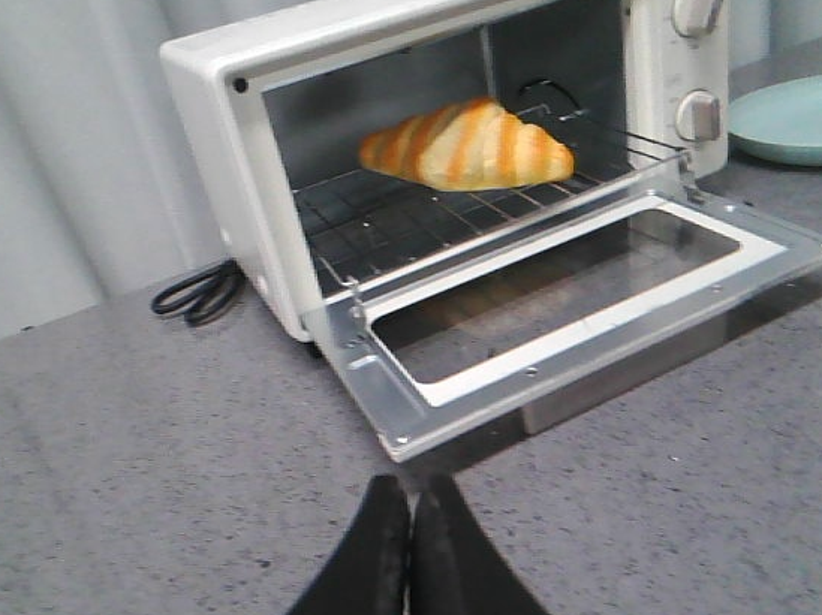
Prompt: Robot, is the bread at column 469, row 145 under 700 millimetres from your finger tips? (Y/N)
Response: Y

